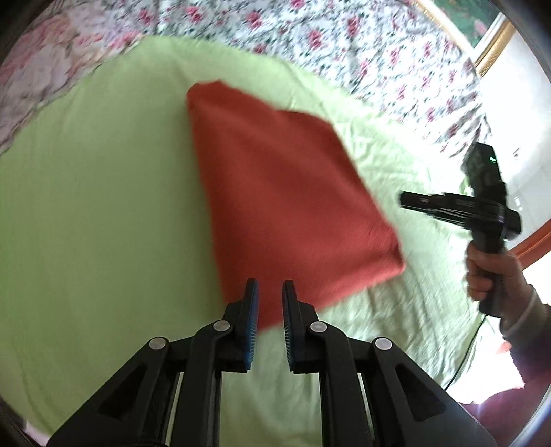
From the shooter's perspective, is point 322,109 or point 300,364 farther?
point 322,109

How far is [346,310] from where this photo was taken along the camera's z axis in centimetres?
23.9

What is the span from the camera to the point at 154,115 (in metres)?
0.254

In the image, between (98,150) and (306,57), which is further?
(306,57)

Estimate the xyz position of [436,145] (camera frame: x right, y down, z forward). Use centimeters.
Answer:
(63.3, -32.4, 58.4)

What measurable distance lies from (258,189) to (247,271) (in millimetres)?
76

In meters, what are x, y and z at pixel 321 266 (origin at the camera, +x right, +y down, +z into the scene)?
(0.043, 0.031, 0.180)

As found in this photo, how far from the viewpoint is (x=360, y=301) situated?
252mm

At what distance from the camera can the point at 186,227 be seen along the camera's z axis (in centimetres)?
20.9

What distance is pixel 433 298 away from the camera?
27.8cm

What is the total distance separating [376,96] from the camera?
0.472 meters

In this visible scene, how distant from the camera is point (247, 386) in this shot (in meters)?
0.158

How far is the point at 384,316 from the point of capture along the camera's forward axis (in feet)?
0.825

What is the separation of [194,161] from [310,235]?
0.568ft

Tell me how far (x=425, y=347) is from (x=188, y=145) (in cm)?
45.4

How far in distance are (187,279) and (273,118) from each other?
23.5cm

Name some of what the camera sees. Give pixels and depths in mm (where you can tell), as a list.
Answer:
- light green sheet (96, 213): 172 mm
- folded rust-red garment (285, 206): 193 mm
- floral bedspread (344, 45)
